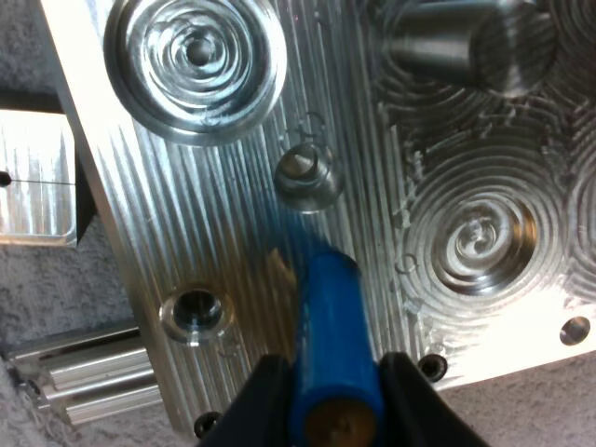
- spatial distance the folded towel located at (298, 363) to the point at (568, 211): folded towel not found
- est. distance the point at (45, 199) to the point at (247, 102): 6.9 cm
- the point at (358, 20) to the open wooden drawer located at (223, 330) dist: can't see any open wooden drawer
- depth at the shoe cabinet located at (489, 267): not found
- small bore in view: yes
